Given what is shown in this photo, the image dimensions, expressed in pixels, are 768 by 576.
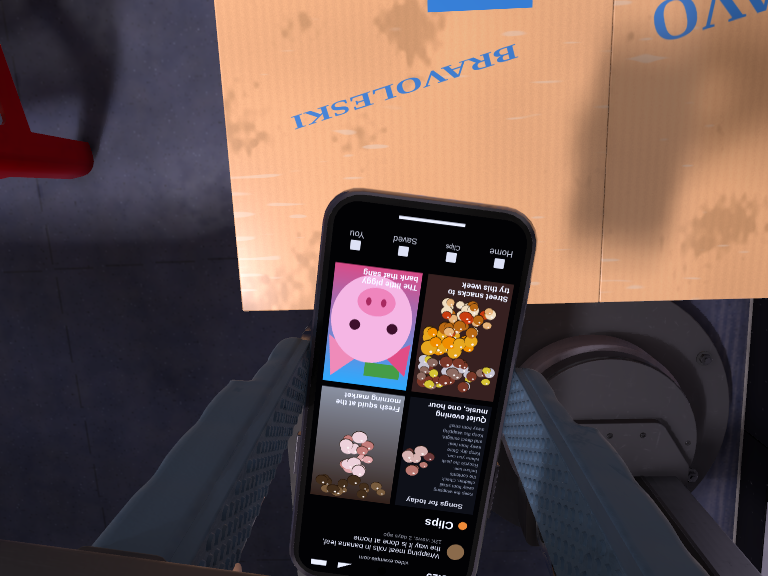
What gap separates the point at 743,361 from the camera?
0.987m

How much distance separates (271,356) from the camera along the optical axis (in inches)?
7.21

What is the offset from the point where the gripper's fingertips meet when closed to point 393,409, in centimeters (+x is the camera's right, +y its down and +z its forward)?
(-0.5, 0.8, -0.6)

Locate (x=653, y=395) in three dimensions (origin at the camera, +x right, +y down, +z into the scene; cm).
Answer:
(41.0, 16.3, 85.9)

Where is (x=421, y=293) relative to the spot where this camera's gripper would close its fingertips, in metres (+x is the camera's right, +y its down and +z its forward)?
(0.004, -0.033, -0.015)

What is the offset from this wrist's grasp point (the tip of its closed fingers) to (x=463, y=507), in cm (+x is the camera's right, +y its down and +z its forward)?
(2.1, 4.5, 0.2)

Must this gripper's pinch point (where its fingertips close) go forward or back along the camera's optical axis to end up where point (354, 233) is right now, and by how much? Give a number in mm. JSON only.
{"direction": "back", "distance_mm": 19}

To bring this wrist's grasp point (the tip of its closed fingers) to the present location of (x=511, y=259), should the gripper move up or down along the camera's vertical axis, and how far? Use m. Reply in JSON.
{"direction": "up", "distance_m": 0.044}

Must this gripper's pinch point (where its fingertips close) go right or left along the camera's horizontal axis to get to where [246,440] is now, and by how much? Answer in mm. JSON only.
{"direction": "left", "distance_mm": 39}

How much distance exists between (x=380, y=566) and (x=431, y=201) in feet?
0.450

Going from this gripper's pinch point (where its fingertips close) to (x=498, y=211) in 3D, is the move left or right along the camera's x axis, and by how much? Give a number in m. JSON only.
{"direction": "right", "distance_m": 0.029}

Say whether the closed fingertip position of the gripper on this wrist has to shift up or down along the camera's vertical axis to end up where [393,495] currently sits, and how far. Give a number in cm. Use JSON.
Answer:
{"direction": "down", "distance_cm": 4.1}

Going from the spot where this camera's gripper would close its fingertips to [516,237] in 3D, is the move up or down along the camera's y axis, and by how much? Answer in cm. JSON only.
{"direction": "up", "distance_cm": 5.1}

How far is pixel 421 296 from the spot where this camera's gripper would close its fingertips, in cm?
3.6

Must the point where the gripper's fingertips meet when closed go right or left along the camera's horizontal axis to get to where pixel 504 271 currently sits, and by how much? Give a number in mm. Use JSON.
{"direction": "right", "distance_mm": 32}

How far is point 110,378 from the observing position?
1035 mm

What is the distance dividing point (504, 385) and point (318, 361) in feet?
0.214

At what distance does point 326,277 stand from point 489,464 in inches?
3.50

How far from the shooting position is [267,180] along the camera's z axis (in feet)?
1.625

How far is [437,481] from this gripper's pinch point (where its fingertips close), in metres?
0.037
